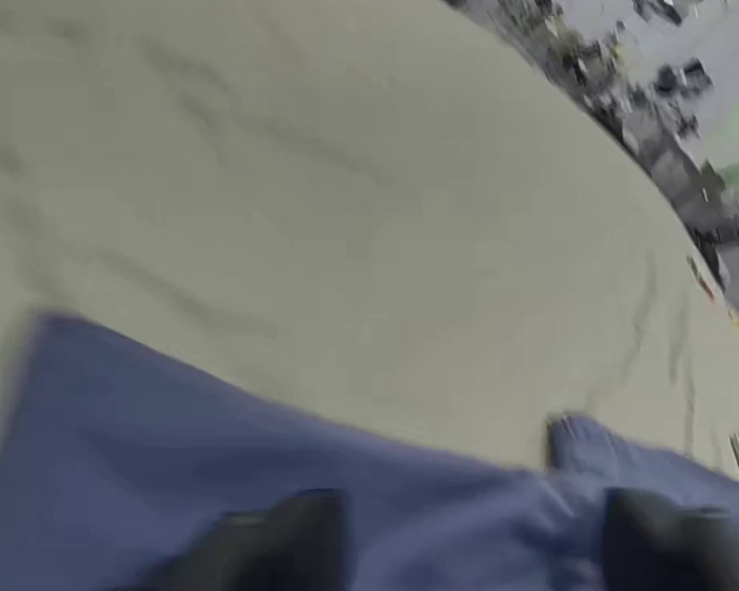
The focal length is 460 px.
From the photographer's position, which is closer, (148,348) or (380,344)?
(148,348)

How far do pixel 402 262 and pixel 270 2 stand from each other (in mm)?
279

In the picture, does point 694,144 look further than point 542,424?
Yes

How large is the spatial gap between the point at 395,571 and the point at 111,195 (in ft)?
0.60

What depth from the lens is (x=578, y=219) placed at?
48.1 cm

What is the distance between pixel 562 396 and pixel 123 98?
0.30 meters

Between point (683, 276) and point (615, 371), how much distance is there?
20.82 inches

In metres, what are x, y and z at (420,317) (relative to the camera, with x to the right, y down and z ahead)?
(0.026, 0.011, 0.234)

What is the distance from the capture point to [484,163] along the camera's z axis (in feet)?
1.32

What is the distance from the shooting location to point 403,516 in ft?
0.54

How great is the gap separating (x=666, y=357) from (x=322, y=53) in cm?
45.1

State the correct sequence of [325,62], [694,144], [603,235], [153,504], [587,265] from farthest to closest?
[694,144] → [603,235] → [587,265] → [325,62] → [153,504]

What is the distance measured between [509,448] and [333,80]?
11.22 inches

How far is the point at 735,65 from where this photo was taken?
4.98 metres

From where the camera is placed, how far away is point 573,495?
7.96 inches

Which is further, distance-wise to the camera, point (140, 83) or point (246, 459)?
point (140, 83)

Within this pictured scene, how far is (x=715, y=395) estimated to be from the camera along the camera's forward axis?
0.44 meters

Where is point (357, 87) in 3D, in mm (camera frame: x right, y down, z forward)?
(-15, -165, 342)

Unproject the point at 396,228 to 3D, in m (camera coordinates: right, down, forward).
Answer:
(0.015, -0.040, 0.266)

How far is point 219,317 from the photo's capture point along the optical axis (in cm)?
17.1

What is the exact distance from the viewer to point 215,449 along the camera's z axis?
0.14 meters

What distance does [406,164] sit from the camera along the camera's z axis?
316 millimetres

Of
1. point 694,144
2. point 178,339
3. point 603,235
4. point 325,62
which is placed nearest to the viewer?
point 178,339
